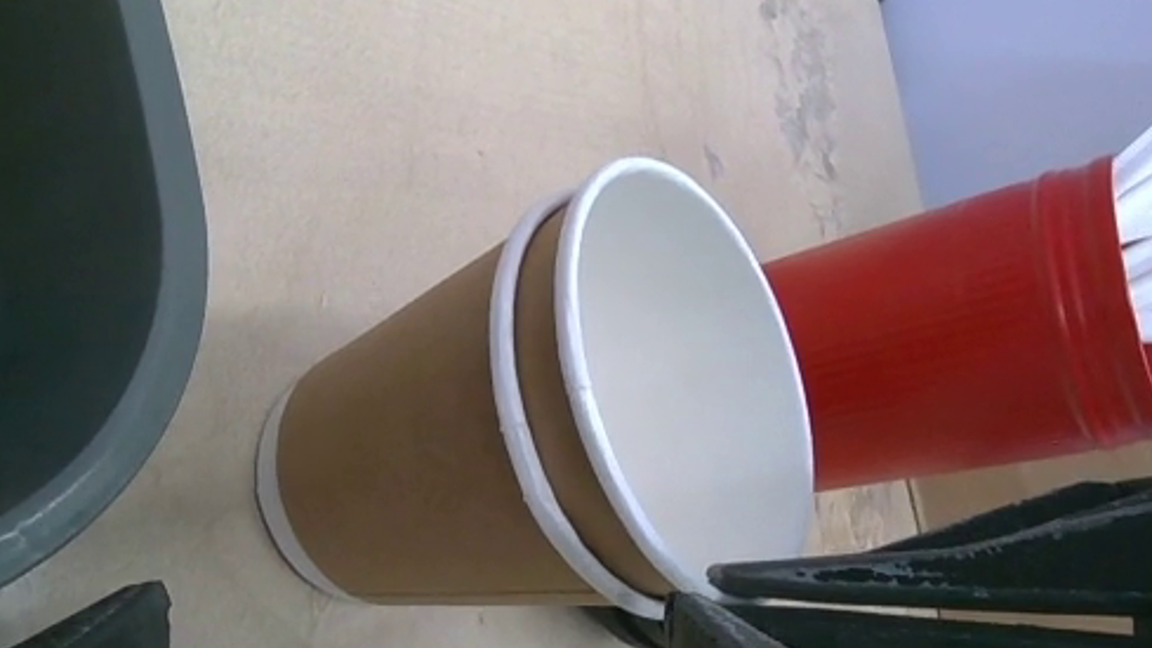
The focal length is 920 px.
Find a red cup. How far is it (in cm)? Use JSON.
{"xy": [962, 331], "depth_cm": 32.1}
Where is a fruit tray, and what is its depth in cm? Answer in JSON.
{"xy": [5, 20], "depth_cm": 16.1}
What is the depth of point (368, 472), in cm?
18.8
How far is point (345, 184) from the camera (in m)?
0.26
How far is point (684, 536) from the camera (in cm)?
18.7
